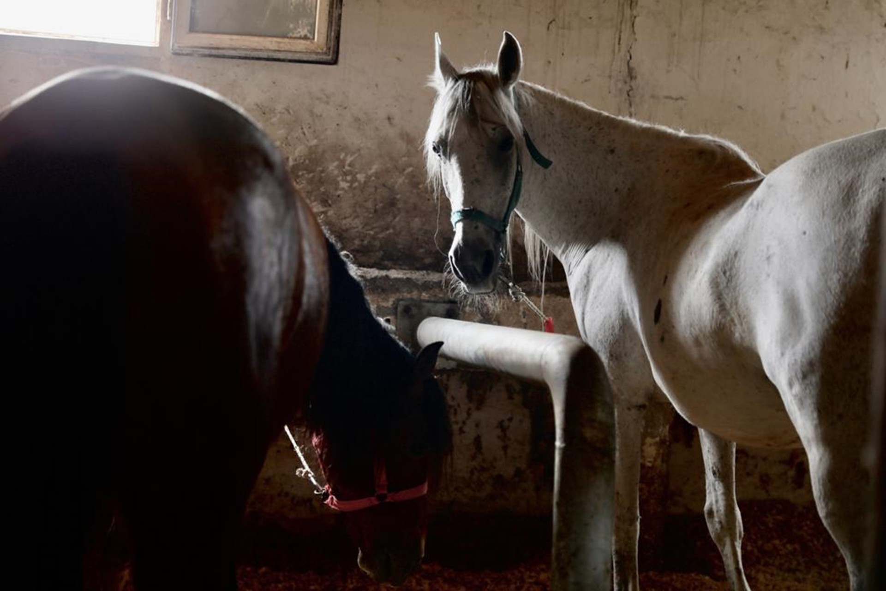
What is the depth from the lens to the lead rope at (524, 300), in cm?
274.4
